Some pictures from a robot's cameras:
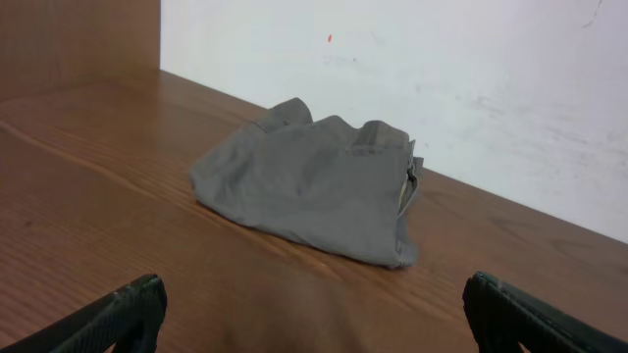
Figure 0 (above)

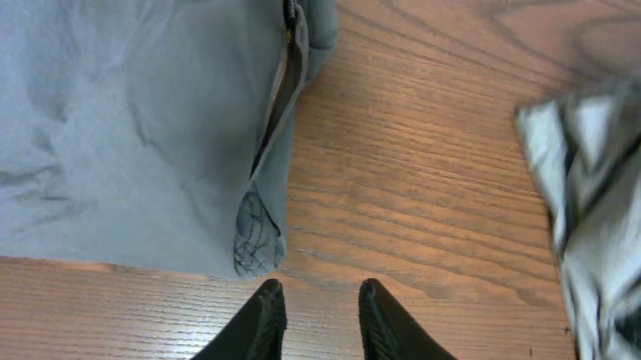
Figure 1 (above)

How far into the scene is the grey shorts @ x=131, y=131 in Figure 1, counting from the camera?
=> Roughly 6.3 inches.
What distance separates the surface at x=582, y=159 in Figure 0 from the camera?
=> Roughly 20.6 inches.
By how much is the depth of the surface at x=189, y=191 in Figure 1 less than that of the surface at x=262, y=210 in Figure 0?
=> 7.2 inches.
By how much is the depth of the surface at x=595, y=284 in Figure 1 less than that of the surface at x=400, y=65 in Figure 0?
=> 11.7 inches.
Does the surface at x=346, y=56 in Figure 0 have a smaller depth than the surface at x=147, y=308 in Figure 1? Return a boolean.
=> False
